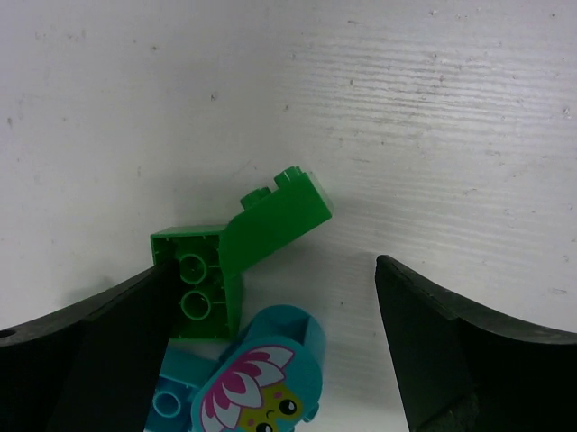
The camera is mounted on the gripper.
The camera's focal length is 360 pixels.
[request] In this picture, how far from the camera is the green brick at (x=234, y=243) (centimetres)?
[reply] Roughly 13.5 centimetres from the viewpoint.
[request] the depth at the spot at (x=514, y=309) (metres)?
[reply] 0.155 metres from the camera.
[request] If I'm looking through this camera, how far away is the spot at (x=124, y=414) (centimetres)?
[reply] Maybe 9.8 centimetres.
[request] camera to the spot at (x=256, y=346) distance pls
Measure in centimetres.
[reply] Close to 13.9 centimetres.
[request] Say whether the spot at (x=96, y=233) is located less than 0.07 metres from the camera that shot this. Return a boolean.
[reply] false
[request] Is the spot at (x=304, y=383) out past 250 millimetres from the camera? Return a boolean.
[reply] false
